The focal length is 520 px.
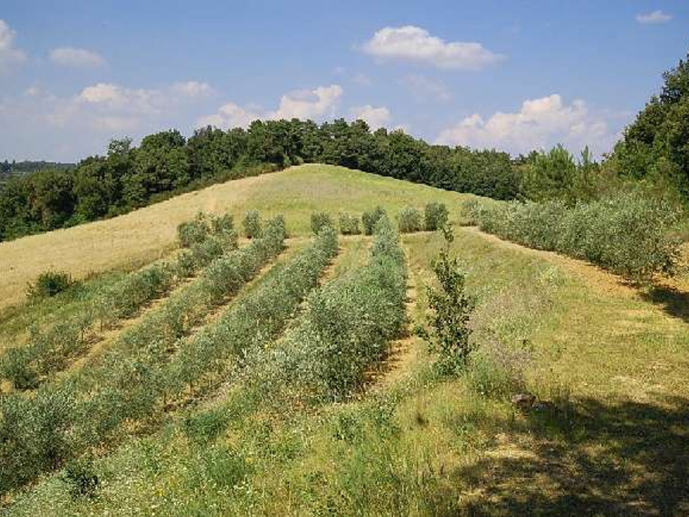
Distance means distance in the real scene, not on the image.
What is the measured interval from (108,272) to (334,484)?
5407 cm

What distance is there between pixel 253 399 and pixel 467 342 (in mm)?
8134

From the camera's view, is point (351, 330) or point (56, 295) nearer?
point (351, 330)

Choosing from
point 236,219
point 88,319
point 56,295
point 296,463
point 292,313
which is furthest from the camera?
point 236,219

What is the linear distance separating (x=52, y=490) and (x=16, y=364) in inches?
877

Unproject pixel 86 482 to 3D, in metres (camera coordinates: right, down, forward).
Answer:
(-6.94, 6.04, 14.21)

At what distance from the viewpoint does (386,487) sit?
337 inches

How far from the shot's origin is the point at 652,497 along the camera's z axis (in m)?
8.44

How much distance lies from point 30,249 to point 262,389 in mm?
64030

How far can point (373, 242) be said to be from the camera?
183 feet

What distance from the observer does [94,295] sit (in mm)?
48475

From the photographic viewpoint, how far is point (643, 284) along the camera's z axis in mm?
27825

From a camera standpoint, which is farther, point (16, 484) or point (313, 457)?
point (16, 484)

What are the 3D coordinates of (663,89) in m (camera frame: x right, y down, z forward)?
(29.61, -15.73, 47.77)

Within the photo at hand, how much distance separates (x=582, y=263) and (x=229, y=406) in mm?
27039

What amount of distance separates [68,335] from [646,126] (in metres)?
59.0

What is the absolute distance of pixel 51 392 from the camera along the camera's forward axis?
2593cm

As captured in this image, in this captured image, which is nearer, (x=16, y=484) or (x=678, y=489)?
(x=678, y=489)

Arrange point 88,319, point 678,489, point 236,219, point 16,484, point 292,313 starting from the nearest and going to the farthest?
1. point 678,489
2. point 16,484
3. point 292,313
4. point 88,319
5. point 236,219

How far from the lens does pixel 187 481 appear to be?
1087cm

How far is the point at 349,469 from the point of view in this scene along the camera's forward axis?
365 inches

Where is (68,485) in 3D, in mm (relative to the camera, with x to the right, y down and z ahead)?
(-7549, 6218, 14442)

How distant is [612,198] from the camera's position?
39.1 m
